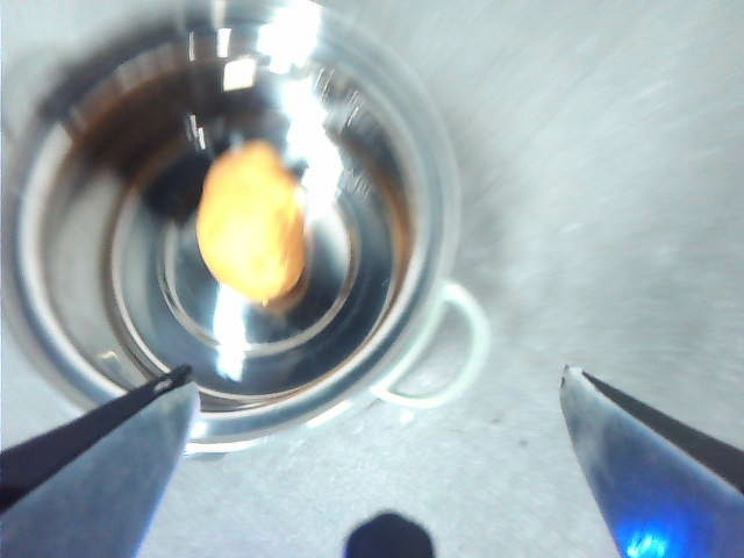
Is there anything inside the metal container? Yes, there is something in it.
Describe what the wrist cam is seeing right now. A shiny metal pot sits on a pale grey surface with a single orange, lumpy item inside it. Two gripper fingers come in from the lower left and lower right, and the image is blurry.
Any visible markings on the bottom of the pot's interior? Yes, curved ring lines show on the shiny bottom.
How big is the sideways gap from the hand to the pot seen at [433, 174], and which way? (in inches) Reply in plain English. Should be 1.1 inches right.
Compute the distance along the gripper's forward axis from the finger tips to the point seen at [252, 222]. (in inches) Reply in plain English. 6.9 inches forward.
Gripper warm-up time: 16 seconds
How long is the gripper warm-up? 16 seconds
